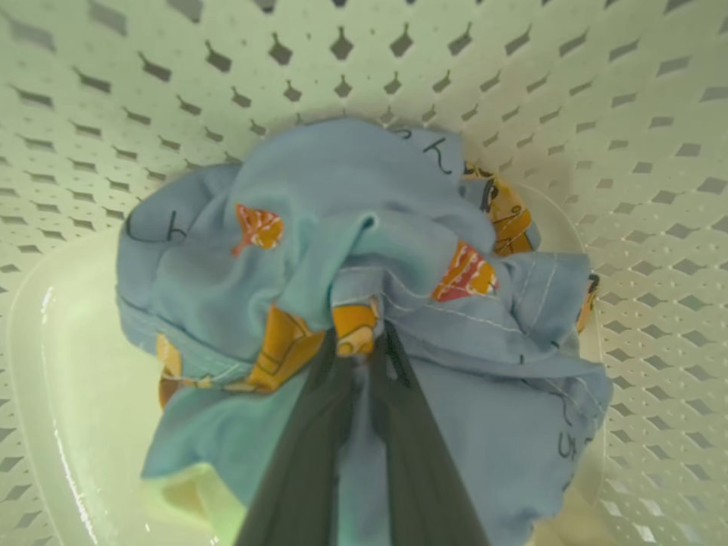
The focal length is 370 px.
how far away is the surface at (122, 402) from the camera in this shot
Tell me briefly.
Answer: Around 0.163 meters.
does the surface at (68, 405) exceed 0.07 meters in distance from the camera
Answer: yep
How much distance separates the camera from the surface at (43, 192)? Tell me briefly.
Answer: 0.103 meters.
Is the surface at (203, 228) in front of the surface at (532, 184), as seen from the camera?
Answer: yep
